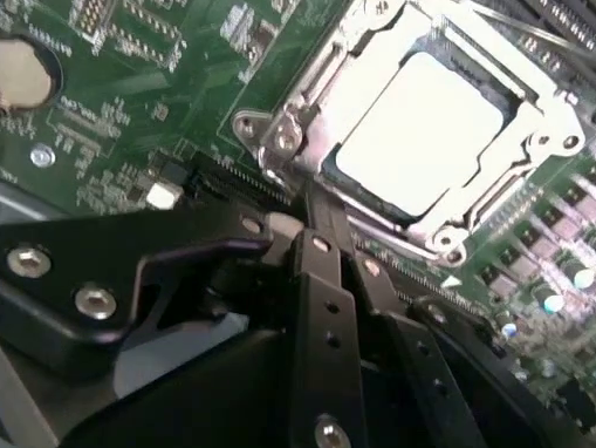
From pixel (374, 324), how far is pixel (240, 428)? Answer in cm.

approx. 4.6 cm

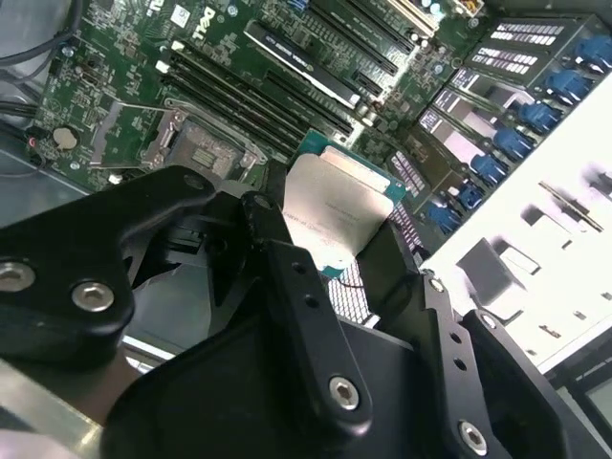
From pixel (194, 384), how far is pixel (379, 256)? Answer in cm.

approx. 9.5 cm

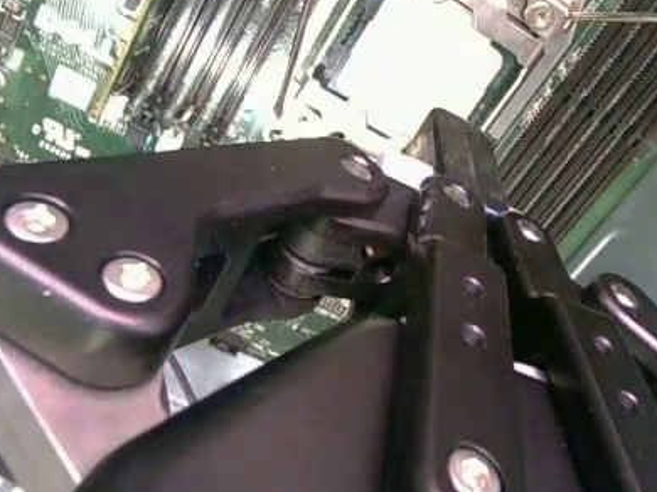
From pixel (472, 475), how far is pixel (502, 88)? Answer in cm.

approx. 17.3 cm

